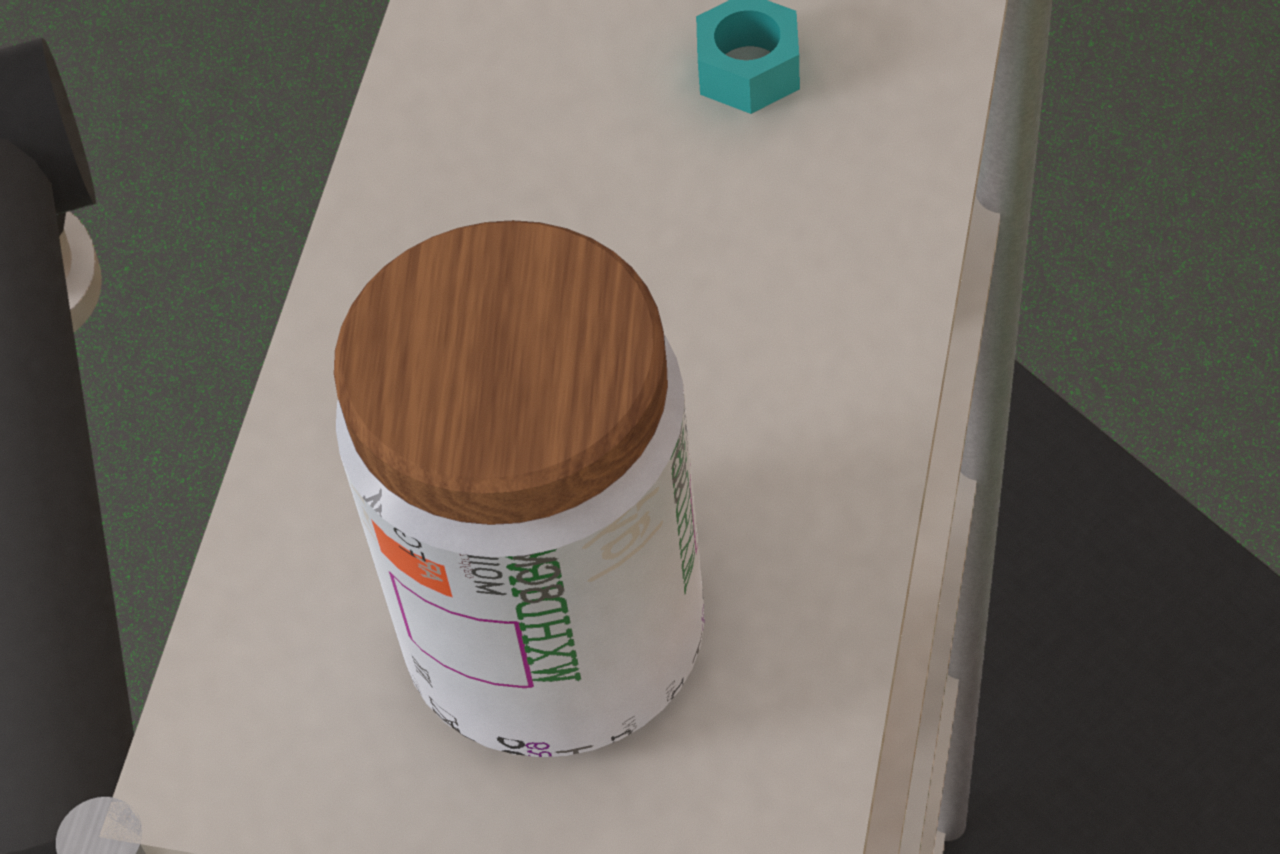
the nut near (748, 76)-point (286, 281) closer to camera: The nut near (748, 76).
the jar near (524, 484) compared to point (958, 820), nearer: The jar near (524, 484).
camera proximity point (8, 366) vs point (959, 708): Point (8, 366).
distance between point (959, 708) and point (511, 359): 697 millimetres.
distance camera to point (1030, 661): 1289 millimetres.
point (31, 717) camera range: 817 millimetres.
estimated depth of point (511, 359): 452 millimetres.
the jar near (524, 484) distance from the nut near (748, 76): 206 millimetres.
